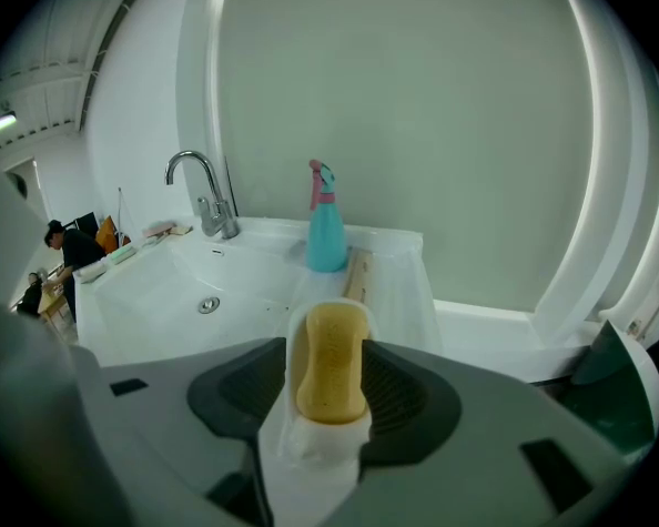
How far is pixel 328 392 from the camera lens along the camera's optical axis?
0.336ft

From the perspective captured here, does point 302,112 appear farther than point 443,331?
No

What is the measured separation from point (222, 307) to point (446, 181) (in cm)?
73.8

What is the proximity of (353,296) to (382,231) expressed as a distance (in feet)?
0.615

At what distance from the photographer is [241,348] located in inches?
2.56

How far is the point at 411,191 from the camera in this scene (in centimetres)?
46.7

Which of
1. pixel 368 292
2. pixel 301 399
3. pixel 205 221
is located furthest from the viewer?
pixel 205 221

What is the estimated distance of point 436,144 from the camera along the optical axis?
371 mm

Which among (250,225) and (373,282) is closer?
(373,282)

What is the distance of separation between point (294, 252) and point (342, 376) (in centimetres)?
29.8

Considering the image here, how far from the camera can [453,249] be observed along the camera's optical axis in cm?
51.3

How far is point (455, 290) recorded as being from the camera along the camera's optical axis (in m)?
0.591

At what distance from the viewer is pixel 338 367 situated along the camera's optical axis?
4.34 inches

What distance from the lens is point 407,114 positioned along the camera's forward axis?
0.352 metres

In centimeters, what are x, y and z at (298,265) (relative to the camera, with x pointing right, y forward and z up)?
(-6.3, 33.9, -0.5)

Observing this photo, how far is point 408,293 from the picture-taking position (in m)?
0.249

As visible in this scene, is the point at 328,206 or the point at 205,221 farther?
the point at 205,221

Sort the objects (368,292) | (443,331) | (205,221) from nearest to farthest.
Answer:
1. (368,292)
2. (205,221)
3. (443,331)

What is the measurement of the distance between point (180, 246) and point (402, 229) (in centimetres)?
76.5

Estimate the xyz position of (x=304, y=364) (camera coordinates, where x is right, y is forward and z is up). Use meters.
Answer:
(-0.020, 0.121, -0.080)

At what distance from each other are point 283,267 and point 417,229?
450 millimetres

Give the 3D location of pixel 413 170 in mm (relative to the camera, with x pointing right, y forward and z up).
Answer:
(251, 432, 277)

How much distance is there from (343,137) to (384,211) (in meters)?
0.270
